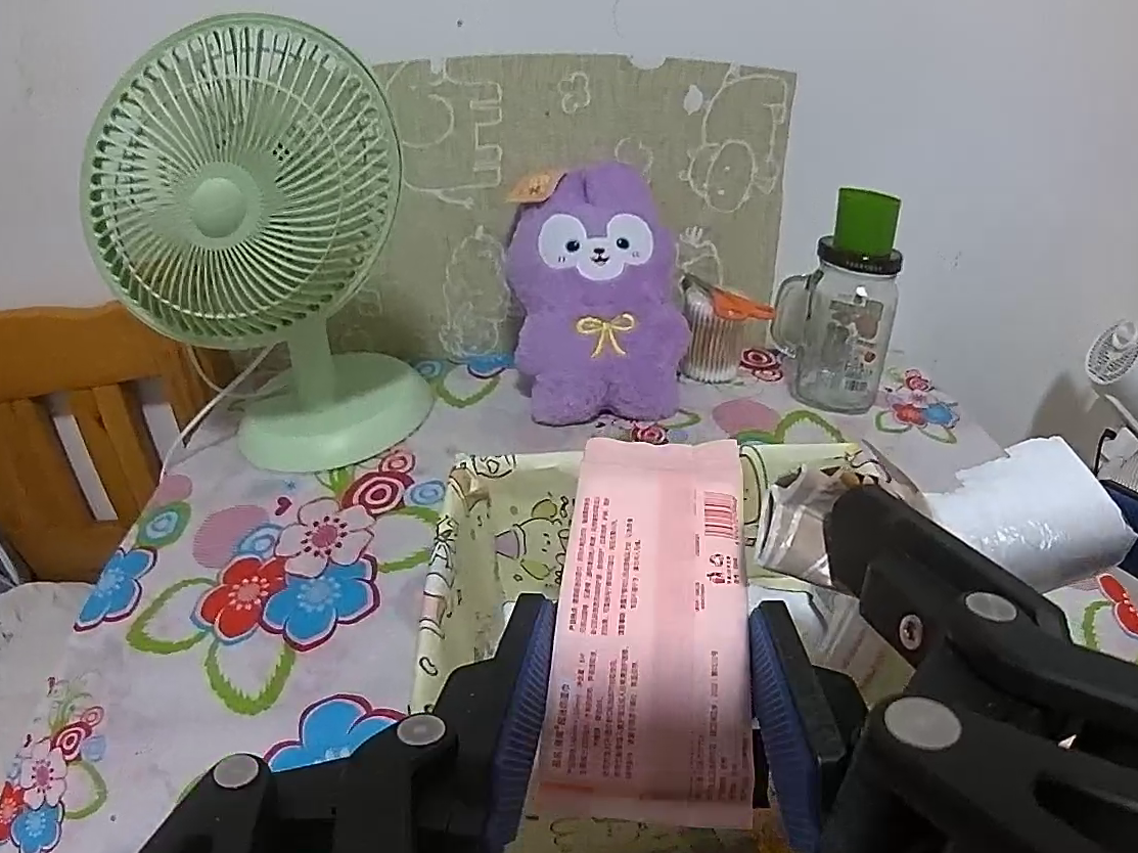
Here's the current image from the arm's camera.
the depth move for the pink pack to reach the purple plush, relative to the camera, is farther
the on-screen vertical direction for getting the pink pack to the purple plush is up
